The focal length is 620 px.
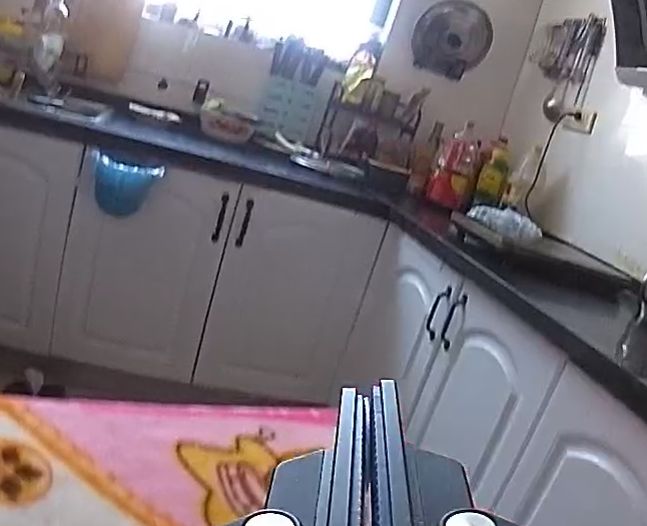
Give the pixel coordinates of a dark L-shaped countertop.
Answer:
(627, 347)

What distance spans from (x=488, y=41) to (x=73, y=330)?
1700 millimetres

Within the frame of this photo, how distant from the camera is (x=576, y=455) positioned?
33.53 inches

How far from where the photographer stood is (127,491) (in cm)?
52.6

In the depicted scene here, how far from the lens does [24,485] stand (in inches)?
18.88

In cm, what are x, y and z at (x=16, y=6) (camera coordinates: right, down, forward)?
(-100.6, -82.7, 170.7)

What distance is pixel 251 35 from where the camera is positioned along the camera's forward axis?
6.507ft

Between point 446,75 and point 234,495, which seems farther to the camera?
point 446,75

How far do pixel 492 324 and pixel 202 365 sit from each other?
865 millimetres

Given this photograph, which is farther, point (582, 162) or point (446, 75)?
point (446, 75)

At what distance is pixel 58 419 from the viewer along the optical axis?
594mm

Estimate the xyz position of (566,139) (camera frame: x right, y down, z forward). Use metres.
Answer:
(0.789, -0.404, 1.882)

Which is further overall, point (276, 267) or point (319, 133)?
point (319, 133)

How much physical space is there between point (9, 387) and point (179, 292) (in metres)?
0.54

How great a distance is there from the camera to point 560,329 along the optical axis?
93.0 centimetres

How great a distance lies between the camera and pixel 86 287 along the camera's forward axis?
5.021 ft

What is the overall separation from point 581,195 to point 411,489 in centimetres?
185.6

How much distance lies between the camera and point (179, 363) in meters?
1.67
